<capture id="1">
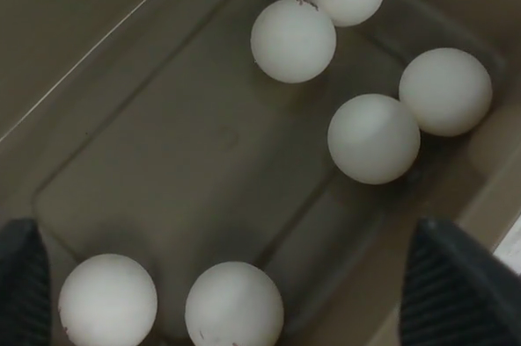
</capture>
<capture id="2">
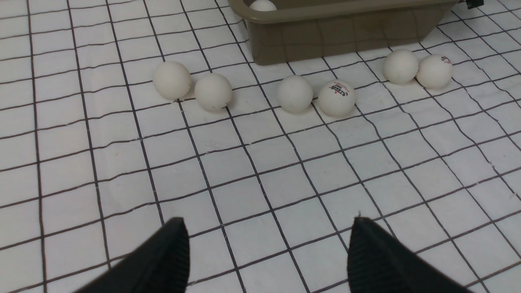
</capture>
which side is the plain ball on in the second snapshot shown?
left
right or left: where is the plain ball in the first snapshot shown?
right
